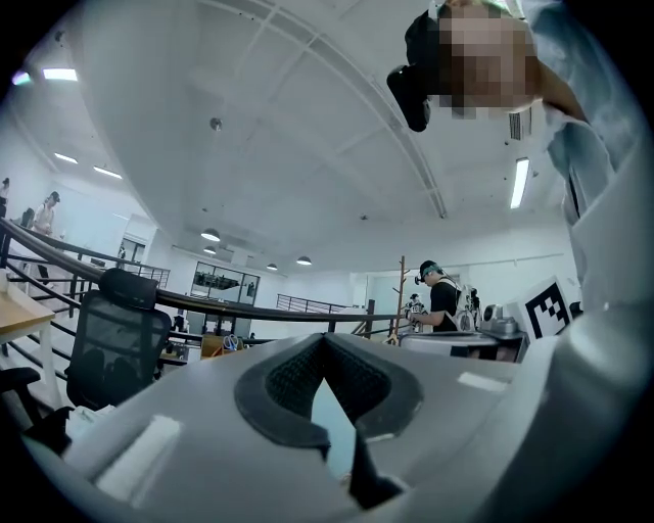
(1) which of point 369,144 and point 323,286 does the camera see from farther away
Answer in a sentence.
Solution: It's point 323,286.
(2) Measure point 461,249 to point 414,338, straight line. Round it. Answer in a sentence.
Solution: It's about 4.6 metres.
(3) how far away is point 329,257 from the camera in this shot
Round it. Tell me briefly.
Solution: Depth: 5.6 metres.
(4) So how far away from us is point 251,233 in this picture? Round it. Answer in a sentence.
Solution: The depth is 5.6 metres.
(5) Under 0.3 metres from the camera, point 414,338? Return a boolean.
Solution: True
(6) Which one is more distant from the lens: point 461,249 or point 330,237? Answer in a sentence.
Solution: Point 330,237 sits farther back.
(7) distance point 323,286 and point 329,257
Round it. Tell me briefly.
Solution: 1.1 metres
